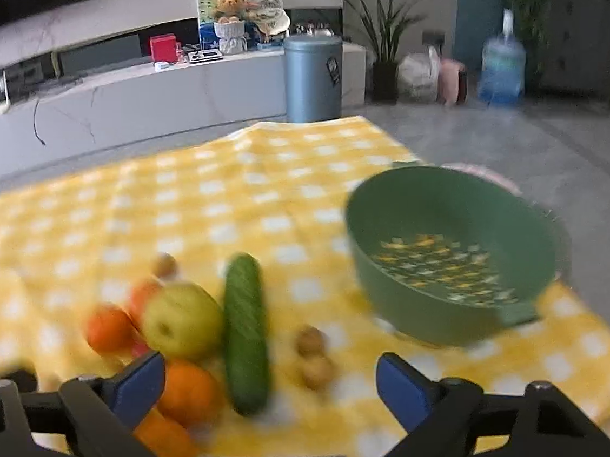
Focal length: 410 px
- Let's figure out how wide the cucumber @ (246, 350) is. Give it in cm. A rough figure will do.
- 3 cm.
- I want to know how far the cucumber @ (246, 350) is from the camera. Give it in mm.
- 287 mm.
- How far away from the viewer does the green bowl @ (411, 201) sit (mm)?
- 398 mm.
